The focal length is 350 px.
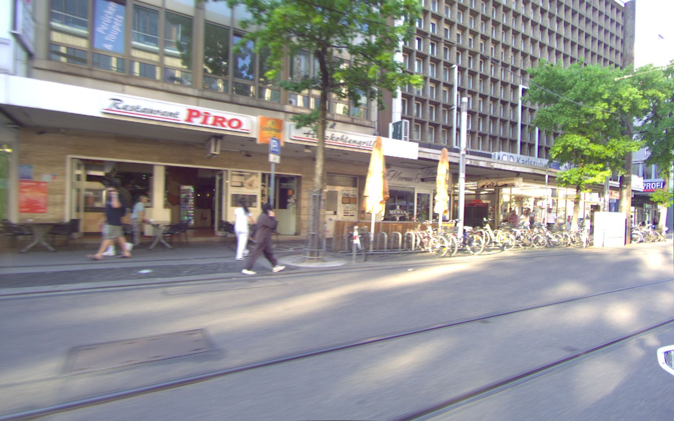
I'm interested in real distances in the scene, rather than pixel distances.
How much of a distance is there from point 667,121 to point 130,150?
2688cm

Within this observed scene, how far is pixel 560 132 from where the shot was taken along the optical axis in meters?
15.8

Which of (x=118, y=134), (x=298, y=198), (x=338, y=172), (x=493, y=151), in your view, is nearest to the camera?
(x=118, y=134)

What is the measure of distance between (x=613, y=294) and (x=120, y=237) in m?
11.0

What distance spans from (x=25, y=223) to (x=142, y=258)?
123 inches

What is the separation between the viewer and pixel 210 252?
9.68m

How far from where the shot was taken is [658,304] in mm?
6053

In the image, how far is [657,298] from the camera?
6.56 m

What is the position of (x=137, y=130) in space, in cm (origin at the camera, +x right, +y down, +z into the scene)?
(-594, -233, 1014)

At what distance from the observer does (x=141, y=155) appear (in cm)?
1088

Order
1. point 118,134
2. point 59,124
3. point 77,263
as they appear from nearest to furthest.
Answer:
point 77,263 < point 59,124 < point 118,134

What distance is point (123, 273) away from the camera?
6898 millimetres

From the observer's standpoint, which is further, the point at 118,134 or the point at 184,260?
the point at 118,134

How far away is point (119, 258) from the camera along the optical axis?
330 inches

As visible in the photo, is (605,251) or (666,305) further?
(605,251)

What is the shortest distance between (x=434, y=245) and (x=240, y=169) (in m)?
7.24

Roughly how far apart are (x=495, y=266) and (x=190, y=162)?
9973mm

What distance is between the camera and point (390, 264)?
9.15 meters

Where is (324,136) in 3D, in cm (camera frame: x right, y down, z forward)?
(-50, -236, 1110)

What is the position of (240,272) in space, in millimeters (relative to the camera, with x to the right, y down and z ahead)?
(-2161, 1245, 7518)

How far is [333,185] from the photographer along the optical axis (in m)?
15.1

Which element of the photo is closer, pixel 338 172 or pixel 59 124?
pixel 59 124

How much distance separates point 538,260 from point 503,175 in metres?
8.11
